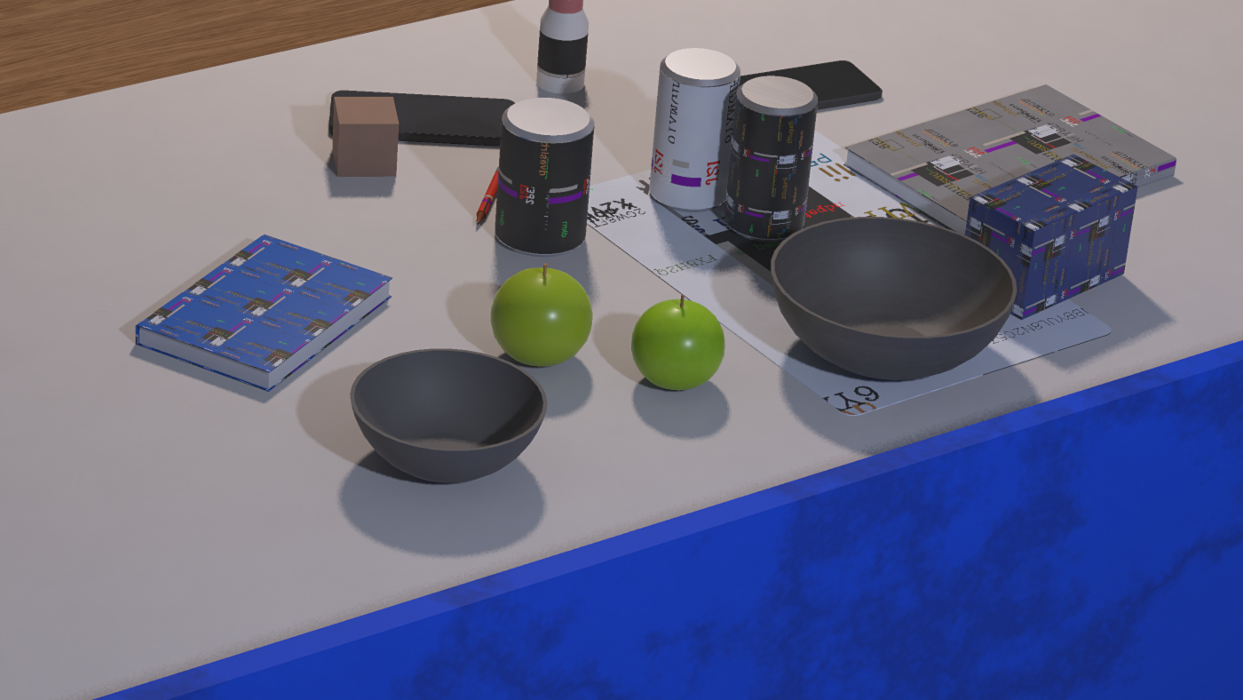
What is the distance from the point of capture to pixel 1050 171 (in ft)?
10.12

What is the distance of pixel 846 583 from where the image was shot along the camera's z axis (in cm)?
244.4

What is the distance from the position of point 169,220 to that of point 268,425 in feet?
1.05

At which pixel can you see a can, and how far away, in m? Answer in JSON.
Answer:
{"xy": [771, 158], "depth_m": 3.075}

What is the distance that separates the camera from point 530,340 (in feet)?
9.45

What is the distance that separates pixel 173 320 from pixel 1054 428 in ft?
2.47

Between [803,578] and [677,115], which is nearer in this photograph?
[803,578]

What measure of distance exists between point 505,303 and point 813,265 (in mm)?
270

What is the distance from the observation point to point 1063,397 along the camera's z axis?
251.2 cm

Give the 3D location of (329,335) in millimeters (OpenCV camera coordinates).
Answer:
(-223, -11, 2925)

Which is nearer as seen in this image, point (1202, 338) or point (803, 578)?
point (803, 578)

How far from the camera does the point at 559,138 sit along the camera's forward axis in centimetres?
301.6

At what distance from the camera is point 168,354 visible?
289.4 cm

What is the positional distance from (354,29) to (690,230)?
2.36 metres

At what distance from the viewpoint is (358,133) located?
3145 millimetres

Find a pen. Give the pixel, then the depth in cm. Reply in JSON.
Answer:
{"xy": [487, 198], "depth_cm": 313.2}

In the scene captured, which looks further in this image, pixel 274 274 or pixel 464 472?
pixel 274 274

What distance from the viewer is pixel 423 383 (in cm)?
283.0

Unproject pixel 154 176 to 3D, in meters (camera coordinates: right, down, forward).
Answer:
(-0.384, -0.143, 3.141)
